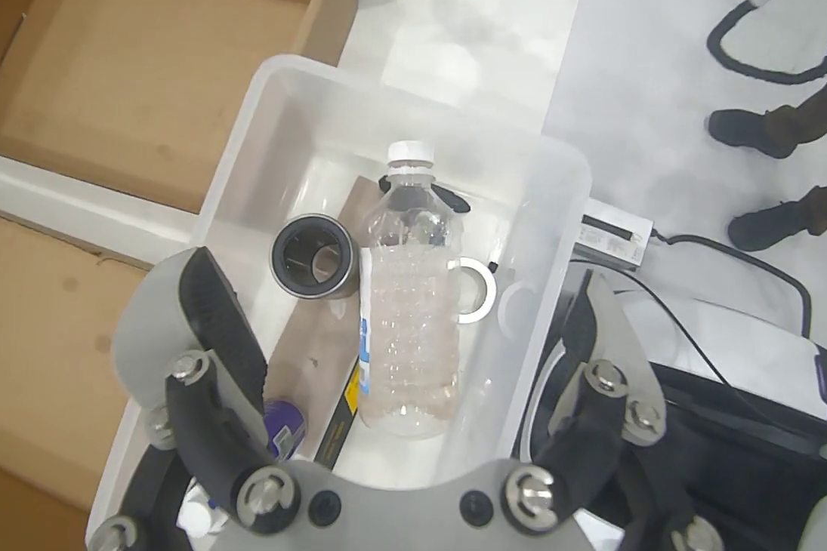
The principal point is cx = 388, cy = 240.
Estimate the offset from the camera to the dark steel cylindrical bearing in m, expressed along x right, y down, z forward. [-0.058, 0.003, 0.242]
Express the location of the crushed plastic bottle relative to the camera as a 3D vector in m, with the axes being x right, y down, z forward. [0.004, 0.031, 0.206]
